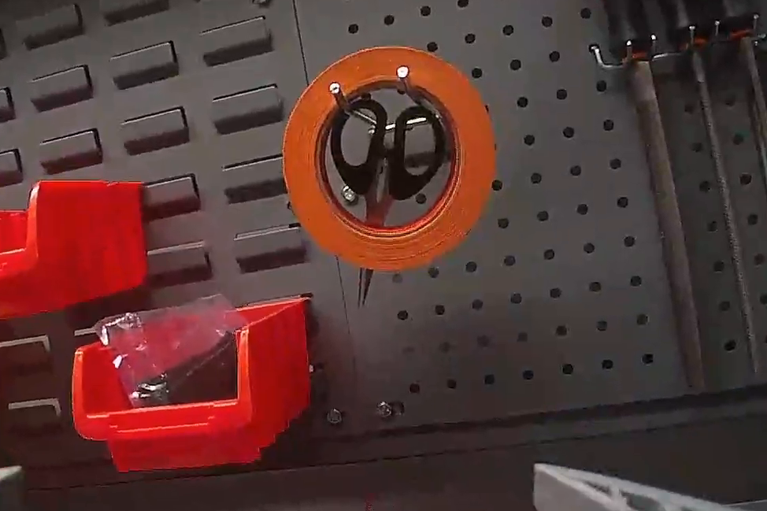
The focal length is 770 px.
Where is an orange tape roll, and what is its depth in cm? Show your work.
Pixel: (414, 243)
Opposite edges: (389, 46), (389, 271)
Size in pixels = 271 - 46 = 225 px
Physical size ≈ 11.8 cm
Depth = focal length × physical size / size in pixels = 770 × 11.8 / 225 = 40.4 cm
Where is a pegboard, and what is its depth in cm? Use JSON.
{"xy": [92, 5], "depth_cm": 57.9}
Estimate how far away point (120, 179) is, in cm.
57.9
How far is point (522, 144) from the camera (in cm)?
49.7
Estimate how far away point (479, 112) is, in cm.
39.3
